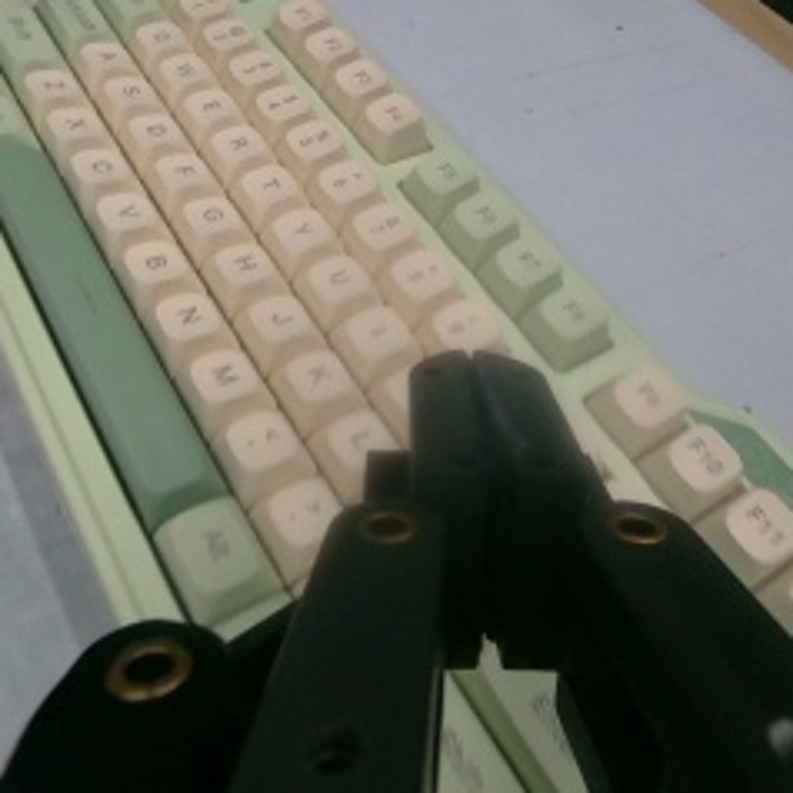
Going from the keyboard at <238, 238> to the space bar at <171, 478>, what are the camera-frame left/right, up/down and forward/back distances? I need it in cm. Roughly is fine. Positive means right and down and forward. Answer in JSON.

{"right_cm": 0, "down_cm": 6, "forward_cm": -4}

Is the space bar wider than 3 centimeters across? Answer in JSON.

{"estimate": false}

